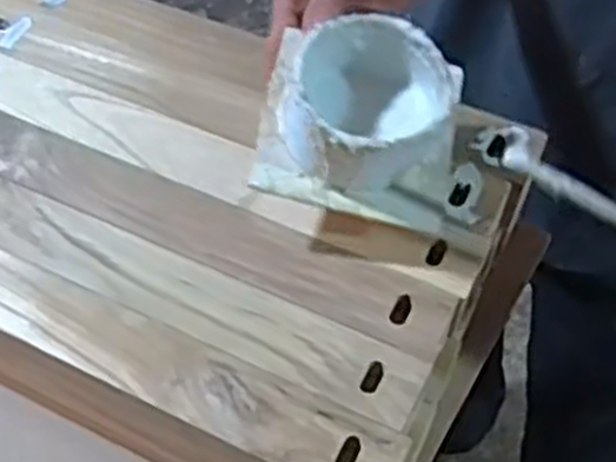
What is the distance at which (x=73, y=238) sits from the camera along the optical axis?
544mm

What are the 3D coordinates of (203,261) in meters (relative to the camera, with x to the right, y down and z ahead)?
(-0.062, 0.018, 0.538)

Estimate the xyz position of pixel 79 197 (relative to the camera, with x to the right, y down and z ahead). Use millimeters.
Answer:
(-140, -20, 561)

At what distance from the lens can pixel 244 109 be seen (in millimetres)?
602

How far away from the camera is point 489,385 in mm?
1395

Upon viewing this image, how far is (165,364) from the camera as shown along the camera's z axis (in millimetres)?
495

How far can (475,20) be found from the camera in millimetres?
801

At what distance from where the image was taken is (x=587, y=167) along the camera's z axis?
756 mm

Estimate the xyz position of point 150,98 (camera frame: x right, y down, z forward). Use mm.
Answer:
(-105, -86, 611)

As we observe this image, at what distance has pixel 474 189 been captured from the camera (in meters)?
0.575

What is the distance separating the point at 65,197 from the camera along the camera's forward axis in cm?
55.9

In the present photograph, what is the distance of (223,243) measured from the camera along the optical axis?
545 mm
